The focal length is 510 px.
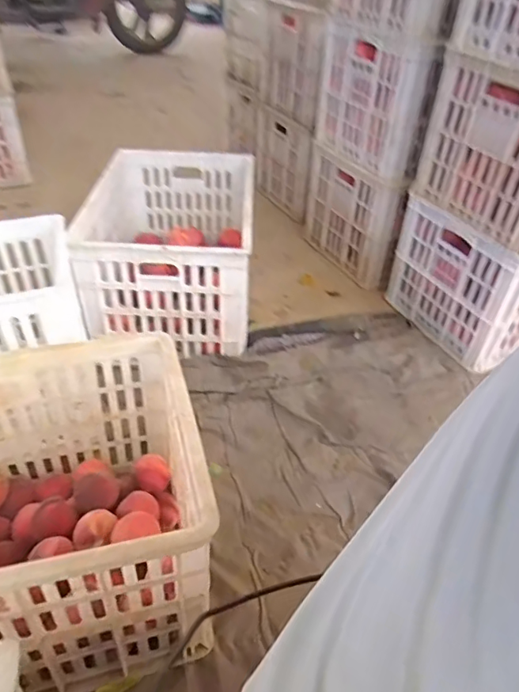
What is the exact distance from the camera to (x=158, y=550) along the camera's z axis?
19.78 inches

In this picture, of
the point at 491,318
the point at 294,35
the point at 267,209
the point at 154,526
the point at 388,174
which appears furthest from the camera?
the point at 267,209

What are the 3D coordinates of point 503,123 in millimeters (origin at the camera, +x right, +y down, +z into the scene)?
(436, -398, 906)

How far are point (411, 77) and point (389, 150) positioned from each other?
0.519 ft

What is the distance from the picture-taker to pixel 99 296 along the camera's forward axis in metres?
1.002

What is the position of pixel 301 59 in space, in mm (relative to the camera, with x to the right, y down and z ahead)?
(117, -804, 1425)

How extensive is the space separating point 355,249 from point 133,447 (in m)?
0.838

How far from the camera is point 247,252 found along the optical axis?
93.4cm

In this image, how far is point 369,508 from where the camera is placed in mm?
874

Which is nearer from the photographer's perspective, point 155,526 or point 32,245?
point 155,526

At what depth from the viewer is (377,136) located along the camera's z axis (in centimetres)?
118.9

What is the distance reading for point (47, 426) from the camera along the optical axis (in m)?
0.806

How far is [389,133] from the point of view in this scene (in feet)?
3.789

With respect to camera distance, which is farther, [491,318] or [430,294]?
[430,294]

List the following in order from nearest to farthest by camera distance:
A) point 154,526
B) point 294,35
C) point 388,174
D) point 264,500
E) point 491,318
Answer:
1. point 154,526
2. point 264,500
3. point 491,318
4. point 388,174
5. point 294,35

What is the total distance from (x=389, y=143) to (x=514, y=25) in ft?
1.170

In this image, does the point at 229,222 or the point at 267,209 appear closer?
the point at 229,222

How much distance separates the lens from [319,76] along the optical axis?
4.489ft

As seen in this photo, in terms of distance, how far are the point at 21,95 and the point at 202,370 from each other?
2020mm

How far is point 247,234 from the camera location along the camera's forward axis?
3.163 feet

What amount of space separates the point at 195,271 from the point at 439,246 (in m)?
0.559

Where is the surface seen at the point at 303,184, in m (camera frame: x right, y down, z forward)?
(0.134, -0.494, 1.548)

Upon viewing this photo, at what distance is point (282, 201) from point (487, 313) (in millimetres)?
862
